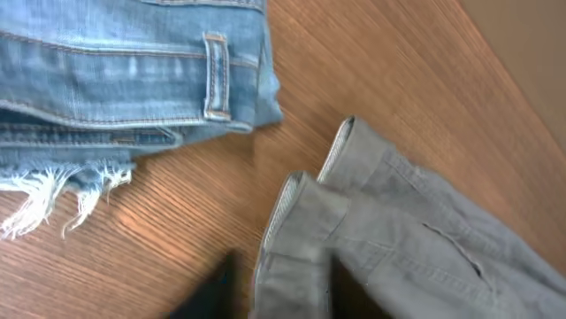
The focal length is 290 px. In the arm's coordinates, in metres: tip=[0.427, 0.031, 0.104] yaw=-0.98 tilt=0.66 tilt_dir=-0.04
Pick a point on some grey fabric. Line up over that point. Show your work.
Grey fabric: at (443, 265)
Spot straight below the gripper: (211, 217)
Error right in the picture ~ 0.240 m
Error up in the picture ~ -0.060 m
Picture right, in the arm's axes = (cos(yaw), sin(yaw)) = (cos(-0.98), sin(-0.98)) = (0.557, -0.830)
Picture up, in the arm's axes = (-sin(yaw), cos(yaw)) = (0.830, 0.557)
Move = error right * picture right + error up * picture up = 0.240 * (0.557, -0.830) + (-0.060) * (0.830, 0.557) = (0.084, -0.233) m
New position = tip + move = (0.427, 0.031) + (0.084, -0.233) = (0.511, -0.202) m
Length of the move = sqrt(0.084**2 + (-0.233)**2) = 0.248 m
Lined up before the move (within 0.02 m)? 0.248 >= 0.02, so no
